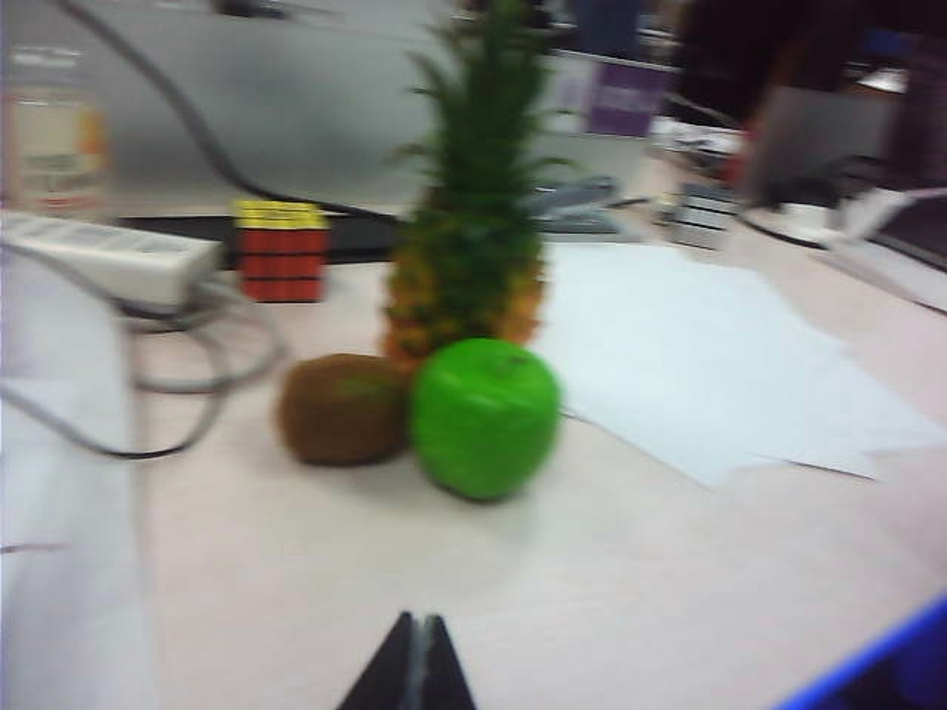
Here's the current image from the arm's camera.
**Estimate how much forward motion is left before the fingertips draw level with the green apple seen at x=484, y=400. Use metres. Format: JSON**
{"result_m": 0.201}

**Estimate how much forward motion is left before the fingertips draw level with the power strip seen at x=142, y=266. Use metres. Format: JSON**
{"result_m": 0.326}

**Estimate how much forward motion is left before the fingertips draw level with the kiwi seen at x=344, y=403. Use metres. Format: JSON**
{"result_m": 0.212}

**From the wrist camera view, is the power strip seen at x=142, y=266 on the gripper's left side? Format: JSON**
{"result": true}

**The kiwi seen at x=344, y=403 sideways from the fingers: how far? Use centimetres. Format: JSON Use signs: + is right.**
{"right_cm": -6.3}

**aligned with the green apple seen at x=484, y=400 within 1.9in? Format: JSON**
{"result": false}

